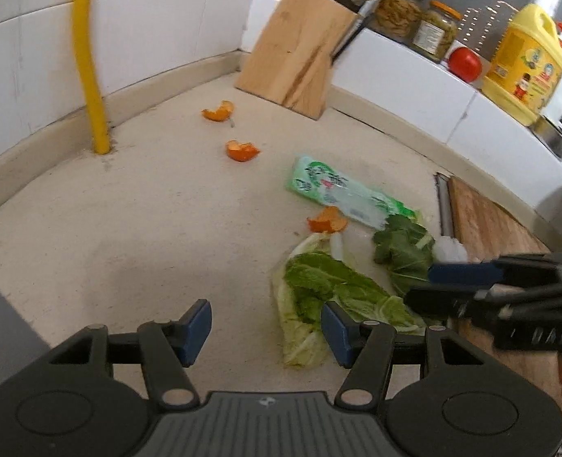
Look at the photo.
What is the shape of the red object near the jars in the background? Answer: Round
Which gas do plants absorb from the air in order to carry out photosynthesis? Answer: Plants absorb carbon dioxide from the air.
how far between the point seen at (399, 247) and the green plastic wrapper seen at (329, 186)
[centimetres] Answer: 10.8
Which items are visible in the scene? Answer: Leafy greens, orange pieces, wrapper, wooden boards, jars, yellow bottle
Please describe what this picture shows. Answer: A black gripper is positioned over a kitchen counter scattered with leafy greens, small orange pieces and a green wrapper, while a dark mechanical hand reaches in from the right.
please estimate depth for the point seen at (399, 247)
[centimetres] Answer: 27.1
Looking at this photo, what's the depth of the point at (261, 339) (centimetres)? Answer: 20.1
